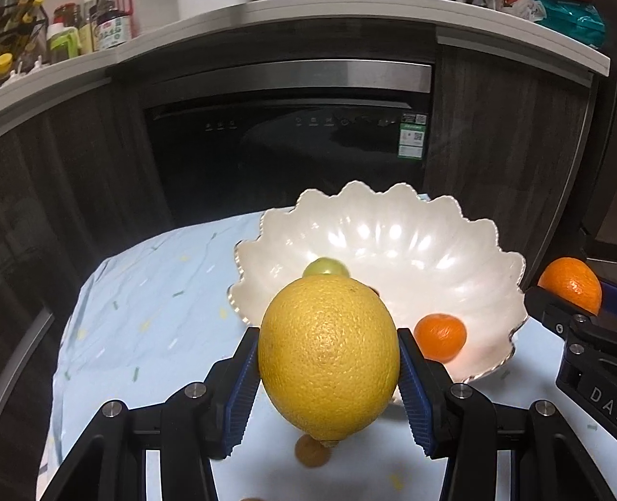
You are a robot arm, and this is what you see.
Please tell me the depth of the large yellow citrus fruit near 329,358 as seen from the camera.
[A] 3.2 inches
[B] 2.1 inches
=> A
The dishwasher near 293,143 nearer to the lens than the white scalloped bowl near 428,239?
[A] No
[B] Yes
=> A
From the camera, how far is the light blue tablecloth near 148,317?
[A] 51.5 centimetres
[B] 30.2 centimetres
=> B
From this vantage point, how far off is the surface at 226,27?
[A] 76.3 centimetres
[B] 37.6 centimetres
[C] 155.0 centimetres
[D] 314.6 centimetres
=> B
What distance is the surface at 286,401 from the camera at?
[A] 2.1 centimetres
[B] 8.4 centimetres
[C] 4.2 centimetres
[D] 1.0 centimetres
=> B
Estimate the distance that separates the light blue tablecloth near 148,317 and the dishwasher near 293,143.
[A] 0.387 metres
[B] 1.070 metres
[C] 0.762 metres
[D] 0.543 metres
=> A
